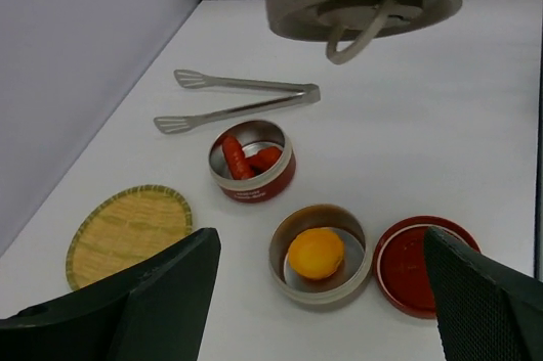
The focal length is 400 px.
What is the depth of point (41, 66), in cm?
61.5
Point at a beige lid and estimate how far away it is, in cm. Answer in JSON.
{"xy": [312, 2], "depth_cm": 20.0}
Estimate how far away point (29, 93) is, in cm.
60.2
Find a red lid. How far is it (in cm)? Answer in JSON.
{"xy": [399, 263], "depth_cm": 45.1}
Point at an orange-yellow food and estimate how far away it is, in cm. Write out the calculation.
Position in the image: (317, 250)
Edge pixels: (298, 272), (336, 234)
Apparent span = sqrt((336 - 298)^2 + (272 - 234)^2) = 54 px
Real span ≈ 6.1 cm
Depth = focal length * real span / apparent span = 400 * 6.1 / 54 = 45.2 cm
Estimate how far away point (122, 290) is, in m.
0.087
